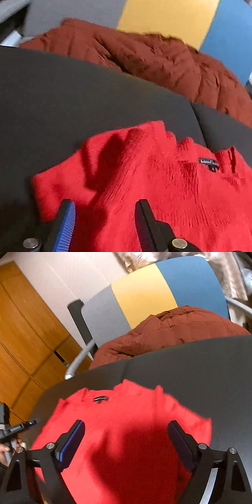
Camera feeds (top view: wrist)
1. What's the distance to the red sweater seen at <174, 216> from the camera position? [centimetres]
18.5 cm
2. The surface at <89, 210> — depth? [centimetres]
15.5 cm
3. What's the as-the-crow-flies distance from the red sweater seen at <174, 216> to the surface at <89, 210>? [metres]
0.087 m
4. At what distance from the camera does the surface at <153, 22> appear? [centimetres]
78.0 cm
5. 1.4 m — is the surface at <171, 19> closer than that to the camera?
yes
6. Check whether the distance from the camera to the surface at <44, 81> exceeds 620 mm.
no
